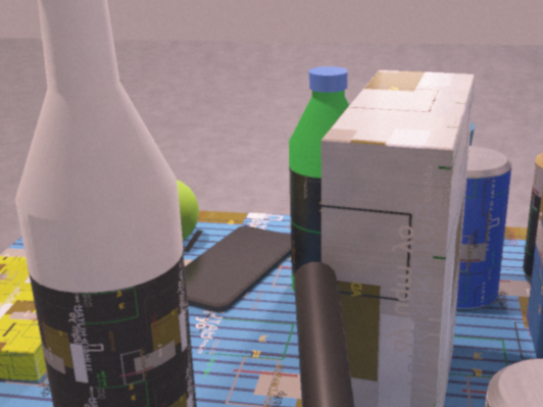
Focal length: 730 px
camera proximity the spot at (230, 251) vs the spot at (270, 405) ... the spot at (270, 405)
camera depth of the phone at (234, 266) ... 26 in
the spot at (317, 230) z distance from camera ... 23 in
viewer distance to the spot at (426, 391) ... 15 in
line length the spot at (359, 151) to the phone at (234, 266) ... 13 in
